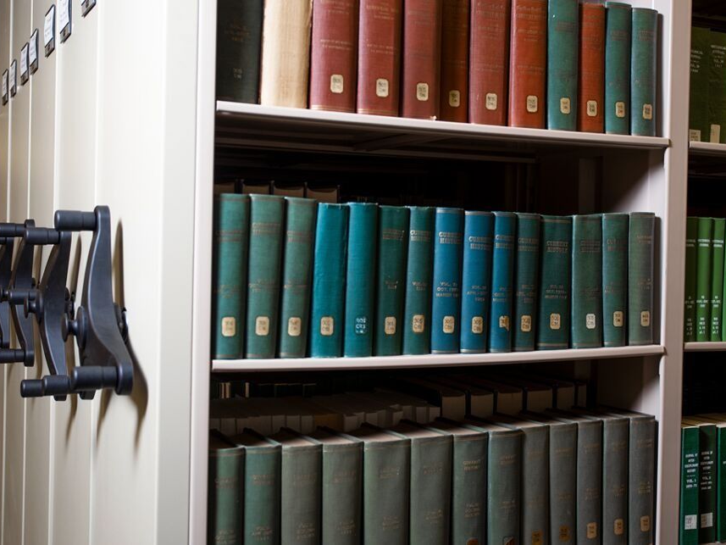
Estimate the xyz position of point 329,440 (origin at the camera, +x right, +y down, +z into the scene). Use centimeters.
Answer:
(-6, 28, 139)

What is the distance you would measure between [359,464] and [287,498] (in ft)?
0.44

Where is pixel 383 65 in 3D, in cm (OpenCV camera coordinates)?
(3, -34, 138)

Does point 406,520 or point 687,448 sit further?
point 687,448

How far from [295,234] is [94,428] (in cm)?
61

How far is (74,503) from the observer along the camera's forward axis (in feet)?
5.66

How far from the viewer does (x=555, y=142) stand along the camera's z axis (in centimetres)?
155

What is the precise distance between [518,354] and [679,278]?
40 centimetres

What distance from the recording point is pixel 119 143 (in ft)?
4.72

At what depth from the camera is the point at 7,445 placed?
2532 mm

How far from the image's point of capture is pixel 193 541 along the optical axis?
1248 millimetres

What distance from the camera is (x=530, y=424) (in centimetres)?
157

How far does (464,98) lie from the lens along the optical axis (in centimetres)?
148

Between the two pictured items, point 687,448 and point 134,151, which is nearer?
point 134,151

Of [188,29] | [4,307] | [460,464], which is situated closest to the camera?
[188,29]

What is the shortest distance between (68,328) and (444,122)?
772 mm

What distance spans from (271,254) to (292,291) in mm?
70

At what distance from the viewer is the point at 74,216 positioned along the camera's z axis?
1.42 meters

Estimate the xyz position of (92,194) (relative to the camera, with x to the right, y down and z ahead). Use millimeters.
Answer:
(-524, -151, 1619)

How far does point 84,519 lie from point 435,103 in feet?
3.44

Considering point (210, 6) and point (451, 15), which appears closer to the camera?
point (210, 6)

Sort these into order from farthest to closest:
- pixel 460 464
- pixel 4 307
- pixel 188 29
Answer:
1. pixel 4 307
2. pixel 460 464
3. pixel 188 29

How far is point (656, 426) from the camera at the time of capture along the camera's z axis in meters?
1.65
